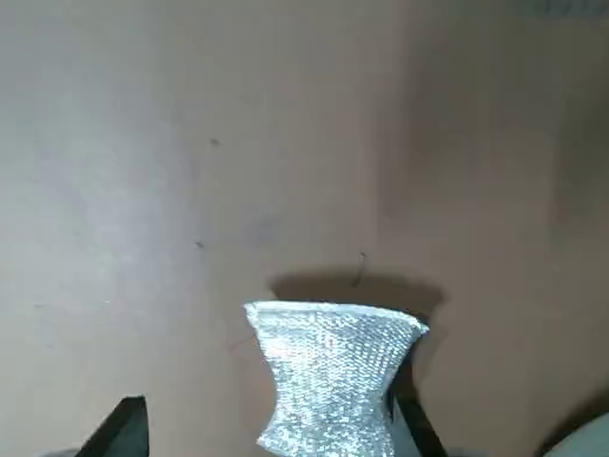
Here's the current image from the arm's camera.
Operator: What is the lateral distance, with direction, from the gripper tips to the sponge at pixel (332, 385) in millimeters? Digits only. Count left as positive.
Robot: -28
Operator: How far ahead of the fingertips is the sponge at pixel (332, 385), measured along the gripper's pointing direction in millimeters? Digits only.
Robot: 109
